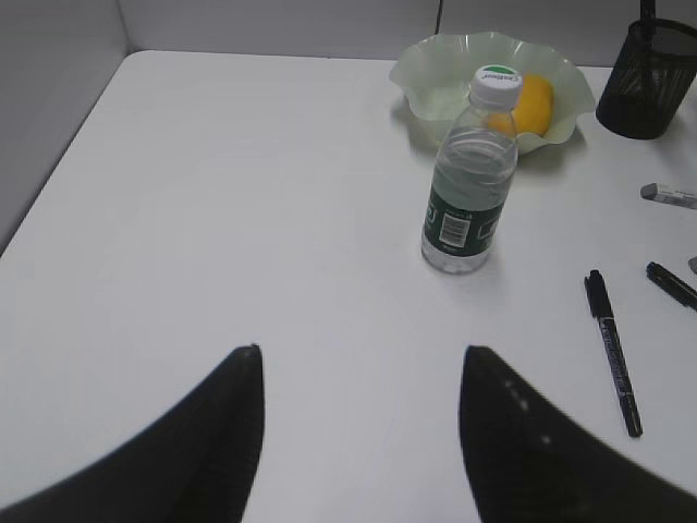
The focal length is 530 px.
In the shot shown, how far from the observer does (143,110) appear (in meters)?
0.602

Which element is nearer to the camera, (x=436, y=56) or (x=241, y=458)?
(x=241, y=458)

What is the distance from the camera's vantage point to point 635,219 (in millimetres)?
507

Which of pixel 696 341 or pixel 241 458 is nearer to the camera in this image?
pixel 241 458

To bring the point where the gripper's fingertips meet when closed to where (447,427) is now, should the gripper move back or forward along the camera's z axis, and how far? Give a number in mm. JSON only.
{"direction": "forward", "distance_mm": 245}

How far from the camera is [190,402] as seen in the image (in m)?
0.092

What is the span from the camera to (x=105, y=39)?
0.623 m

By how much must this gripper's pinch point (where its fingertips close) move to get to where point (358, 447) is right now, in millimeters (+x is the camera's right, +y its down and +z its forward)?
(5, 103, 234)

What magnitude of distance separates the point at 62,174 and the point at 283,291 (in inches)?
10.35

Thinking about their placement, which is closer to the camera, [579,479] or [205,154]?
[579,479]

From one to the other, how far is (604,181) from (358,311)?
0.981ft

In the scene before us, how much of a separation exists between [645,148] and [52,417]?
602mm

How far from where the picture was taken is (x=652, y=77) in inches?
21.42

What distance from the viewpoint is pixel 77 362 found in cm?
39.0

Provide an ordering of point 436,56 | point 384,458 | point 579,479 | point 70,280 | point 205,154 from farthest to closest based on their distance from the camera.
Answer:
point 436,56, point 205,154, point 70,280, point 384,458, point 579,479

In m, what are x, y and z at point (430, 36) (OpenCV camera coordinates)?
(0.104, -0.260, 0.680)

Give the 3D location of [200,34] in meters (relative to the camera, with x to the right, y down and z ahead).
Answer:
(-0.185, -0.261, 0.676)

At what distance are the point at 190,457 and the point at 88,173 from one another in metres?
0.517

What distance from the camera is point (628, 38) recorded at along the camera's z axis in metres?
0.556

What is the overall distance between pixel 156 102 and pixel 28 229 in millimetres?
211

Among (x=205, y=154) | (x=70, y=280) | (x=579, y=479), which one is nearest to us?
(x=579, y=479)

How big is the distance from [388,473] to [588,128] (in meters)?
0.452

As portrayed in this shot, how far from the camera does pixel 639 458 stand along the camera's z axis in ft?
1.168

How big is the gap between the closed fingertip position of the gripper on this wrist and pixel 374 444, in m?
0.257

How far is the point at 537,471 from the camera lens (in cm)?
7.5

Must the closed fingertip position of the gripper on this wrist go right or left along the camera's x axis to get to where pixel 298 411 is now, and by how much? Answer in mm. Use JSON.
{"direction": "left", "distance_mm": 36}

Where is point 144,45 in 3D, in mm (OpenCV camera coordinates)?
(-260, -251, 687)
